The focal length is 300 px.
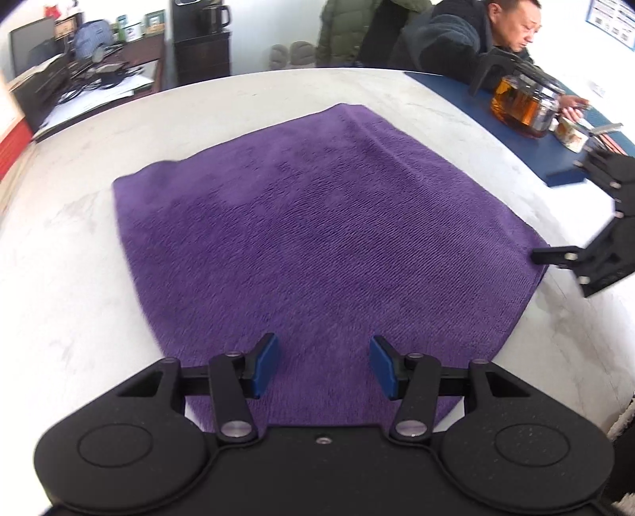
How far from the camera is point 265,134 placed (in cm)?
29.0

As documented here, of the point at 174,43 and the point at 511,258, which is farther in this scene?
the point at 174,43

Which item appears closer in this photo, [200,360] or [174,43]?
[200,360]

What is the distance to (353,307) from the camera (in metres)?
0.182

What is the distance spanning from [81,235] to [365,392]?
0.266 m

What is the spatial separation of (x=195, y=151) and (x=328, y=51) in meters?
1.105

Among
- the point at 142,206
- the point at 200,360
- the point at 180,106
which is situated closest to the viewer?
the point at 200,360

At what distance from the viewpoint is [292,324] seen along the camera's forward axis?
0.173 meters

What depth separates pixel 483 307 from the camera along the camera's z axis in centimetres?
19.1

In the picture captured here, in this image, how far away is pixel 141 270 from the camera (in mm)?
182

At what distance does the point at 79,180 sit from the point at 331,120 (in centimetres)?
30.8

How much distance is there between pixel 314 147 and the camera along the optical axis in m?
0.279

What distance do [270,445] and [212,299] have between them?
5.42 inches

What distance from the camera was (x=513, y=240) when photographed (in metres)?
0.236

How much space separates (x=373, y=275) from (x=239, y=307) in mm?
90

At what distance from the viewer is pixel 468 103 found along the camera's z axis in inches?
17.97

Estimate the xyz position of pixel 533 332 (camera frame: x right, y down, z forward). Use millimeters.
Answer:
(169, 49, 190)

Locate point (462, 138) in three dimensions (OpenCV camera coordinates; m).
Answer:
(0.198, -0.188, 0.356)

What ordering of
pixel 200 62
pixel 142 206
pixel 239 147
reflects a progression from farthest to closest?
1. pixel 200 62
2. pixel 239 147
3. pixel 142 206

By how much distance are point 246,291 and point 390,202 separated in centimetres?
14.0

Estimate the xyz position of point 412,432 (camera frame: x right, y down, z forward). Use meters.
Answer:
(0.020, 0.036, 0.057)

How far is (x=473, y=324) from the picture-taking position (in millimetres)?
182

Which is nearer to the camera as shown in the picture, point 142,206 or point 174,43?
point 142,206
